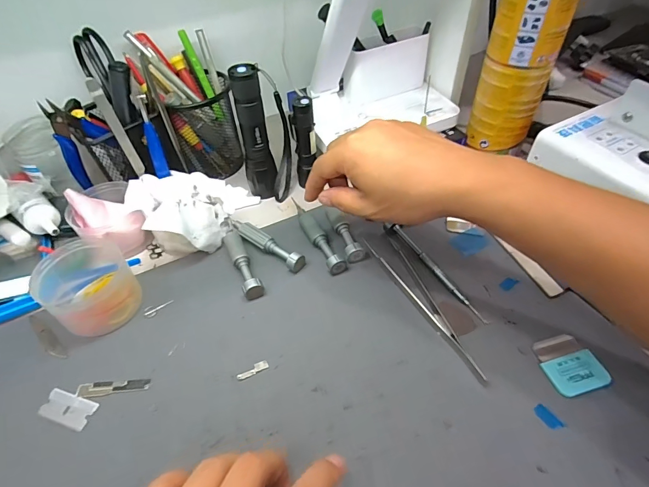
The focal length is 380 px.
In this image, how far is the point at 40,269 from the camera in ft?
0.972

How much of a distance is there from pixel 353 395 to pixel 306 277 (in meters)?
0.112

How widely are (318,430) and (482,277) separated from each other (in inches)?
7.40

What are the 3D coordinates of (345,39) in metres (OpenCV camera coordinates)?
(0.020, -0.194, 0.365)

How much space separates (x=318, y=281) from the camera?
338 millimetres

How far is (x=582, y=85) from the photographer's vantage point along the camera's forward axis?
586mm

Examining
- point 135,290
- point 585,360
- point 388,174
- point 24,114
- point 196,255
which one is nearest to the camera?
point 388,174

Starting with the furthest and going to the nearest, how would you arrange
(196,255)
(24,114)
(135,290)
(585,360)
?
1. (24,114)
2. (196,255)
3. (135,290)
4. (585,360)

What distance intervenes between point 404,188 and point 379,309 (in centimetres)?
11.5

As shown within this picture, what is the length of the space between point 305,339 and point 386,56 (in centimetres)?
32.4

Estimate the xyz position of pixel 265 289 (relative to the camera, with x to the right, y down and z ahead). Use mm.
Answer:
(-51, 40, 332)

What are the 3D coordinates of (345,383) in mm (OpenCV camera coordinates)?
(15, 99, 271)

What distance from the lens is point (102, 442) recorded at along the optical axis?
0.822ft

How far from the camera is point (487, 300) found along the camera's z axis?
12.47 inches

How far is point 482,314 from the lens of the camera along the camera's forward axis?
1.006ft

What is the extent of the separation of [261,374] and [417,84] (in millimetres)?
386

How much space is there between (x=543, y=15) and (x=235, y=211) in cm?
33.9

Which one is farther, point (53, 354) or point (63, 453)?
point (53, 354)

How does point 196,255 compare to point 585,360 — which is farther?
point 196,255

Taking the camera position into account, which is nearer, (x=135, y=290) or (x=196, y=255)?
(x=135, y=290)

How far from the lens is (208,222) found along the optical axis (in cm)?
34.4

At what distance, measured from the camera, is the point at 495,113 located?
1.337 feet

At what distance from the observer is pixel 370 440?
0.246 m
